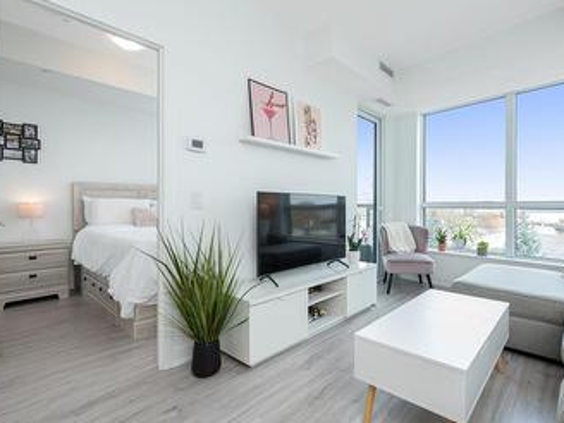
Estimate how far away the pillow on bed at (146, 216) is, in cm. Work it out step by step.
Edges: (131, 216), (157, 216)
Real size ≈ 34.4 cm
Size in the image = 157 − 131 = 26 px
Focal length ≈ 300 px
Depth = focal length × real size ÷ size in the image = 300 × 34.4 ÷ 26 = 396.9 cm
